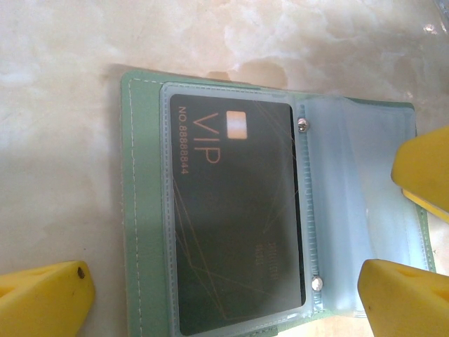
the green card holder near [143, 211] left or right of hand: left
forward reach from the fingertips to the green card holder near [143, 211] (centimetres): 0.9
